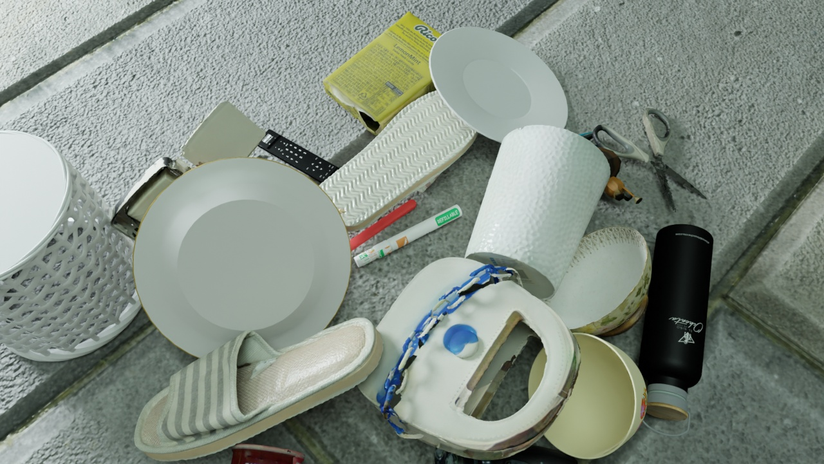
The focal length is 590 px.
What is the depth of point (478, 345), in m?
0.531
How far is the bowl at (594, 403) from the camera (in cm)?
59.6
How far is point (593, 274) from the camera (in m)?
0.611
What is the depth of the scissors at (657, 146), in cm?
77.0
